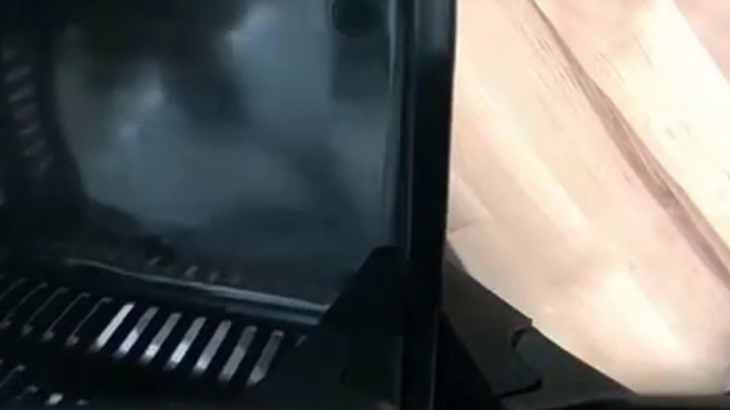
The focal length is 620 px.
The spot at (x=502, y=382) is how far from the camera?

about 6.3 centimeters

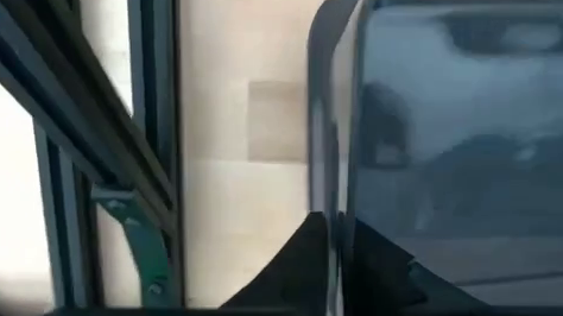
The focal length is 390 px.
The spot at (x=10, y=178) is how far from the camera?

about 23.3 centimeters

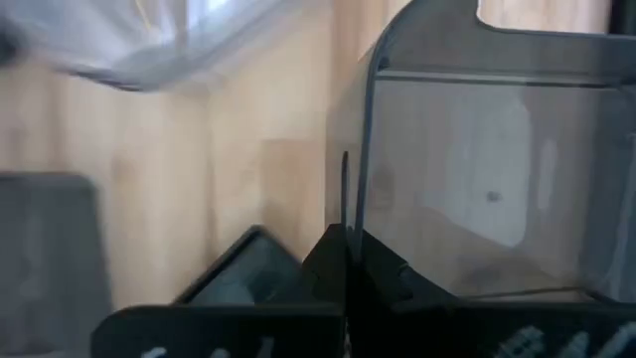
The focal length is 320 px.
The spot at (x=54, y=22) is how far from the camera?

about 28.7 centimeters

